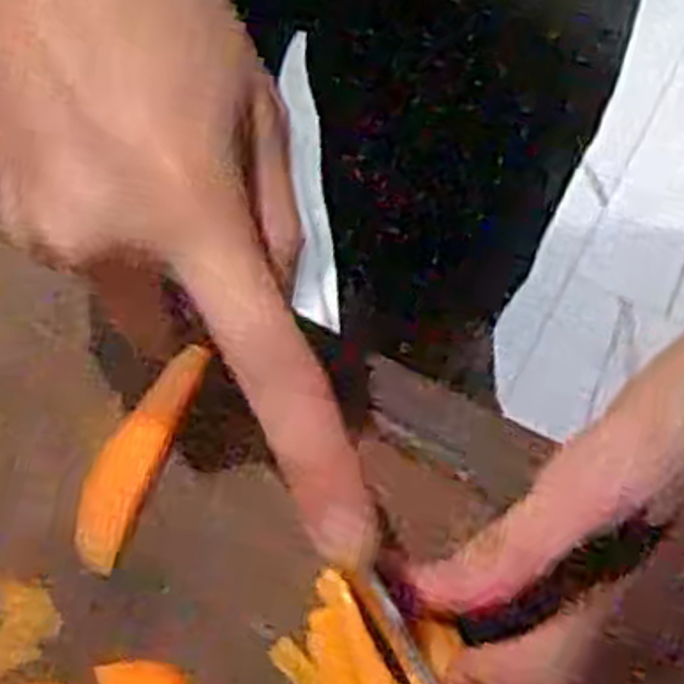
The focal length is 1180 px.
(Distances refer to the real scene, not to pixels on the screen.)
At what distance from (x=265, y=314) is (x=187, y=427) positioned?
8.9 centimetres

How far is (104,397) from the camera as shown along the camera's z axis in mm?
358

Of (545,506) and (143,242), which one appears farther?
(545,506)

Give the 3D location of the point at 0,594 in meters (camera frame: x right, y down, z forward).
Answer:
(-0.097, 0.072, 0.332)

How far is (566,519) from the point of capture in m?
0.323

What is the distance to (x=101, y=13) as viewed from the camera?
26.9 cm

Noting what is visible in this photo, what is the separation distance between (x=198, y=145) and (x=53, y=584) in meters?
0.138

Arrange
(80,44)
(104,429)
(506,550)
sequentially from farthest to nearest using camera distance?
(104,429) > (506,550) > (80,44)

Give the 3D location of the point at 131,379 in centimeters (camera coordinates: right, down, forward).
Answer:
(-6.5, 1.2, 35.8)

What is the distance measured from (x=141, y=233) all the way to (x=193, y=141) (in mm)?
25

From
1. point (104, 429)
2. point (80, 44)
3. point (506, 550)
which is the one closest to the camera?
point (80, 44)

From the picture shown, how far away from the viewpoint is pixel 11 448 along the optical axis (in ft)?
1.158

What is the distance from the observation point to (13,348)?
368 millimetres

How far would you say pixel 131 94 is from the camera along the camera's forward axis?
27.0cm

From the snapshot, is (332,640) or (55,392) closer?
(332,640)

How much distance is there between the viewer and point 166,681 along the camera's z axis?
1.039ft

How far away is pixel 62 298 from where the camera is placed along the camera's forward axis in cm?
37.4

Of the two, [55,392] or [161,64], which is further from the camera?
[55,392]

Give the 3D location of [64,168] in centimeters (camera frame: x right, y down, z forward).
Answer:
(-6.5, -4.1, 27.0)

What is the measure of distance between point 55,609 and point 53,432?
2.14 inches

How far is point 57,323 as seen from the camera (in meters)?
0.371

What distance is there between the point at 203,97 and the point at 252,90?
1.6 centimetres
